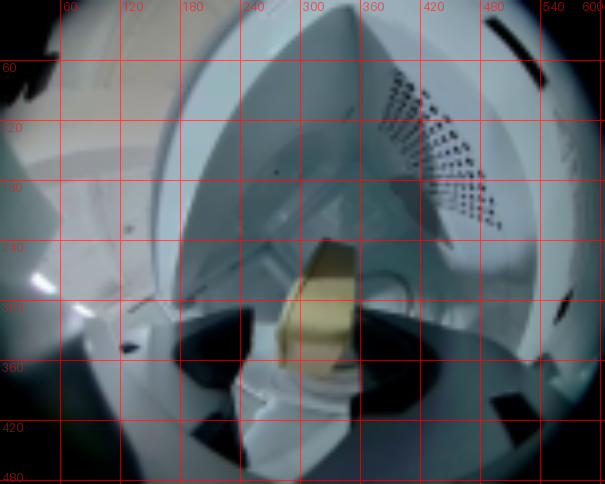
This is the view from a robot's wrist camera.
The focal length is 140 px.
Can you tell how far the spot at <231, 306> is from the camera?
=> 22.2 cm
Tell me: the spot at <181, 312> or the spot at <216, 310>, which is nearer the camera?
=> the spot at <181, 312>
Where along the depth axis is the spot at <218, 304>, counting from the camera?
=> 20.8 cm
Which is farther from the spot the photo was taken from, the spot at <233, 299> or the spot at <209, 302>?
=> the spot at <233, 299>
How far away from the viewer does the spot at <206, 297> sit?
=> 20.0 cm
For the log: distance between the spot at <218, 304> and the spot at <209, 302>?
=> 1.7 cm
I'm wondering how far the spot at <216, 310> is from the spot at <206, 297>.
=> 2.7 cm
